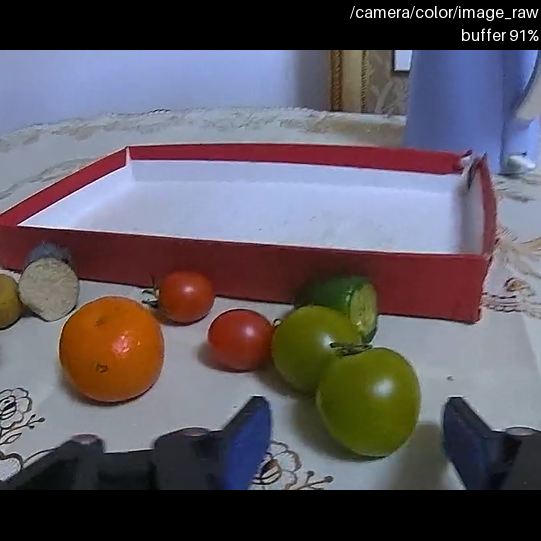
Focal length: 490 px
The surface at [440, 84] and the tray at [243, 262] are 31.3cm apart.
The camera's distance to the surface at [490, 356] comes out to 19.7cm.
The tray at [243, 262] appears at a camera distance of 24.1cm.
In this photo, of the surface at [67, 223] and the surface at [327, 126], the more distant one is the surface at [327, 126].
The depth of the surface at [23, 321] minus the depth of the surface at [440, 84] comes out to -18.2cm.
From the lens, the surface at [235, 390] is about 19.4cm away.
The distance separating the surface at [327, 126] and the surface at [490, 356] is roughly 50.9cm.
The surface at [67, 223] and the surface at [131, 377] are 24.0cm apart.
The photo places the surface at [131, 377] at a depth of 18.3cm.
